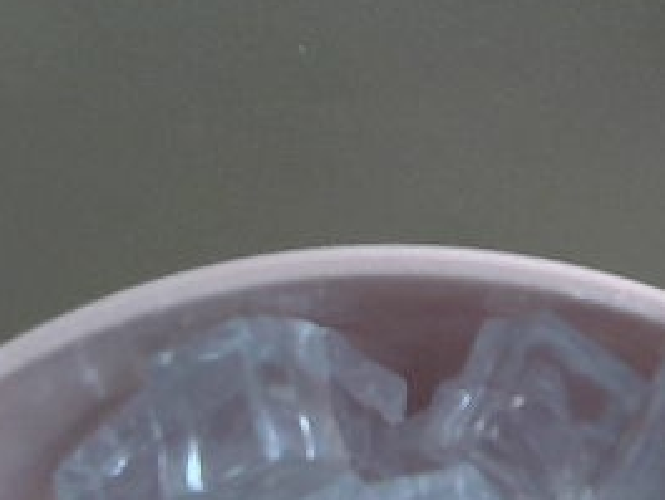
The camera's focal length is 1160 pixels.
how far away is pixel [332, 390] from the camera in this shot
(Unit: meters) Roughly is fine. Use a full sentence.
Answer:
The camera sees pixel [332, 390] at a depth of 0.17 m.
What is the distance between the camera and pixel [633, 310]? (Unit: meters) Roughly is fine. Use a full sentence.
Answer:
In this image, the depth of pixel [633, 310] is roughly 0.13 m.
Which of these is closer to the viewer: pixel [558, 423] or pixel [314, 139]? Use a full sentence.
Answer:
Comparing pixel [558, 423] with pixel [314, 139], the nearer to the camera is pixel [558, 423].
